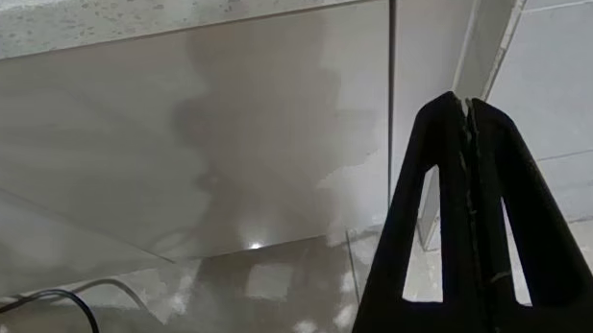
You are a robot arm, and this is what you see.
From the camera's viewpoint, the farther of pixel (200,250) and pixel (249,119) is pixel (200,250).
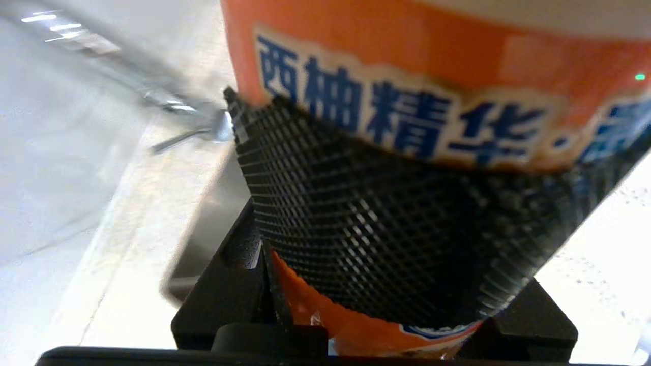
From the camera's viewpoint, the farther of pixel (174,215) and pixel (50,155) is pixel (174,215).
